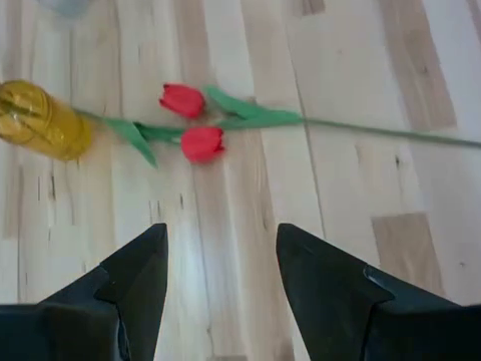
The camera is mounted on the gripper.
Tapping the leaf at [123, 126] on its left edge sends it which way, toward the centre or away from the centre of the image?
Toward the centre.
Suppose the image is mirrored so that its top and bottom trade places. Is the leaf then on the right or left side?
Left.
